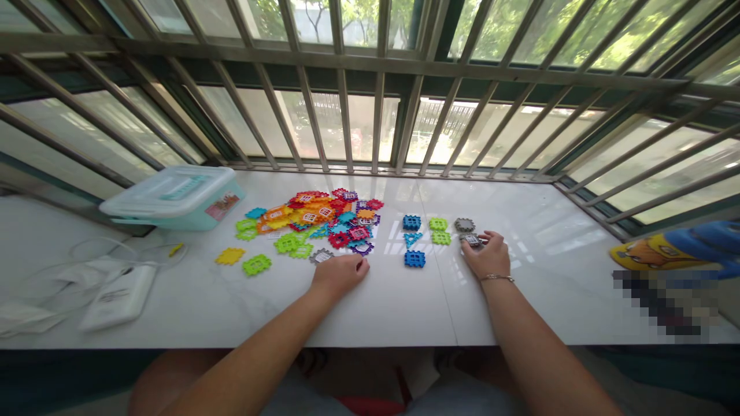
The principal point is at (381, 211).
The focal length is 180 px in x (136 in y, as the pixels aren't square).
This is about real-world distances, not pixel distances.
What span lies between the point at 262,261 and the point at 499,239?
589mm

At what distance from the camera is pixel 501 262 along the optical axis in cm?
41.3

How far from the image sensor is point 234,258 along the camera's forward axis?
447 mm

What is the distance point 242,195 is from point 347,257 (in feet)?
1.61

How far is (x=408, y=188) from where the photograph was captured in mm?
885

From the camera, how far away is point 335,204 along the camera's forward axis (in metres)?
0.58

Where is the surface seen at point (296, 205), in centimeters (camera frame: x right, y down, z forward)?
(-26.8, -2.4, 56.3)

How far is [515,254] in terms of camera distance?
1.01 metres

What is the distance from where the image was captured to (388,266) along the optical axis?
0.45 meters

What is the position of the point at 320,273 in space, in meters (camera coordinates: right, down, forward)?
(-0.130, 0.176, 0.380)

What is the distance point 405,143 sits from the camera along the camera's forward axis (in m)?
0.62

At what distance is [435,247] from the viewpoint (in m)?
0.50

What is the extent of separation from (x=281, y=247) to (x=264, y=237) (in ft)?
0.26

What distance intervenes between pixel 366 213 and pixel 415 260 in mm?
224

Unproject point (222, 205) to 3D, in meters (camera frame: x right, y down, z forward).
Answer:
(-0.465, -0.021, 0.524)

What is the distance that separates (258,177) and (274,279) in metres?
0.58

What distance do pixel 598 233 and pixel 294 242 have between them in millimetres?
1020

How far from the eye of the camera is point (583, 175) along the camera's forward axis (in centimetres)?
76.7
